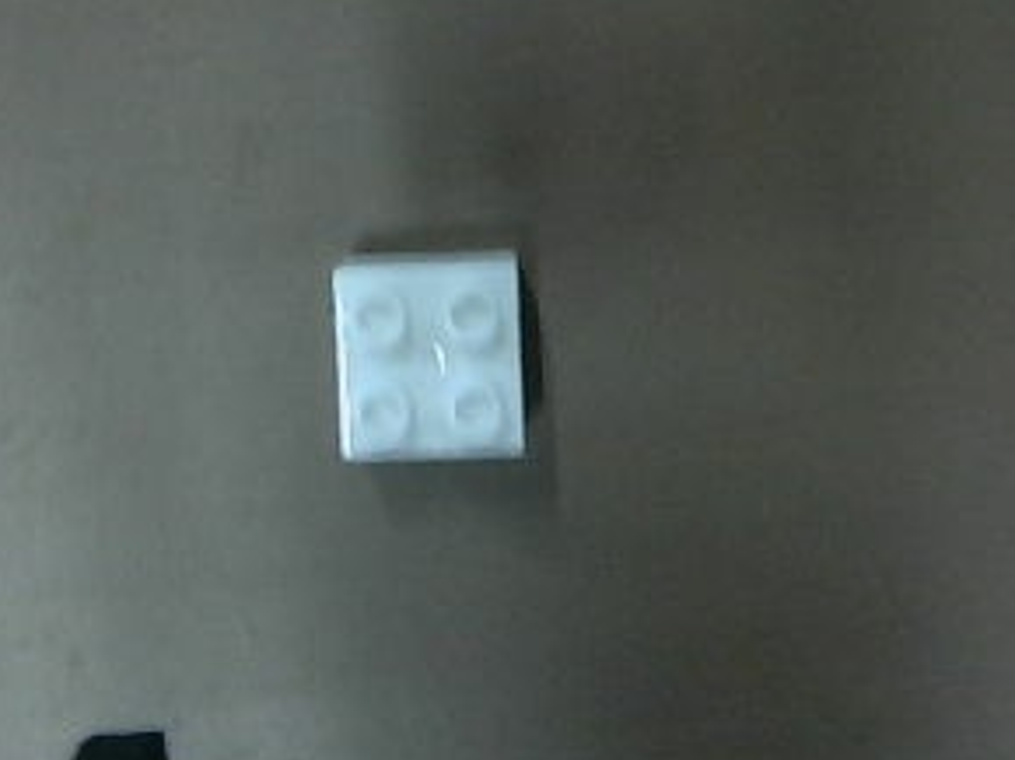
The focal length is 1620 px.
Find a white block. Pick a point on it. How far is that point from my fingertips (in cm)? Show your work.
Where the fingertips would meet: pixel (674, 746), depth ≈ 16.0 cm
White block: pixel (425, 323), depth ≈ 28.1 cm
Forward = object depth − fingertip depth = 28.1 − 16.0 = 12.1 cm
Right of the fingertips ≈ -3.4 cm
Down from the fingertips ≈ -3.0 cm
Total distance = √(forward² + right² + down²) = √(12.1² + (-3.4)² + (-3.0)²) = 12.9 cm
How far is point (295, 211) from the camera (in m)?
0.302
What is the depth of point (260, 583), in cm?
30.4
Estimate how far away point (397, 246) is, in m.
0.302
